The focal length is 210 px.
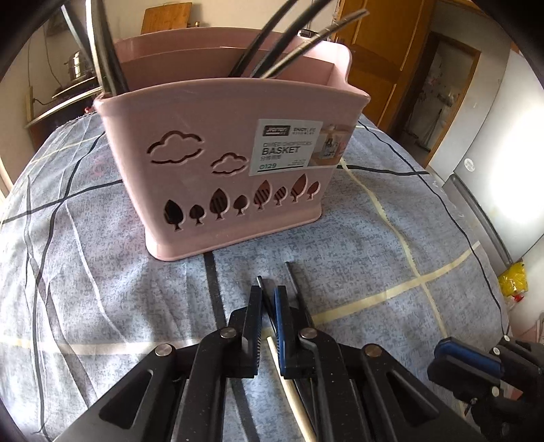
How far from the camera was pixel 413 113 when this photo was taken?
2.18 metres

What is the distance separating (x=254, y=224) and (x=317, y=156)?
0.06 meters

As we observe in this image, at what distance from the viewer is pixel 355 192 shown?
205 millimetres

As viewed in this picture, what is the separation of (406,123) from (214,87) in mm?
3517

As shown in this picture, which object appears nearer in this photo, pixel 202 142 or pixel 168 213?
pixel 202 142

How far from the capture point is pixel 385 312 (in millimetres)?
130

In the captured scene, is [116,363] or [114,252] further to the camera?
[114,252]

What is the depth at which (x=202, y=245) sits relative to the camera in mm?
136

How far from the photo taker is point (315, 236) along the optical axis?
16.1 cm

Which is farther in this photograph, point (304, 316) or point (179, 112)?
point (304, 316)

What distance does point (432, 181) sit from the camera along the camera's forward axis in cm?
27.6

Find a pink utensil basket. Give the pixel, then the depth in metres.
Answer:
(218,163), 0.096 metres

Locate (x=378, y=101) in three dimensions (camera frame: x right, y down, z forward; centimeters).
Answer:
(83.9, -105.1, 119.1)

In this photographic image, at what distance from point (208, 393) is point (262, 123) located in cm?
10.7

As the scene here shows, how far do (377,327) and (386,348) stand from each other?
0.02 meters

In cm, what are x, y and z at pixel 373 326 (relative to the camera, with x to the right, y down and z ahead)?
(7.3, 6.2, 12.4)

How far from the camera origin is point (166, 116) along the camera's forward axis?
0.210 feet

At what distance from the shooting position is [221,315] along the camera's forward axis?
11.6 centimetres

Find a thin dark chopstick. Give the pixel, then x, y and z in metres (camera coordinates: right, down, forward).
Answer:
[260,282], at (-0.006, 0.028, 0.130)
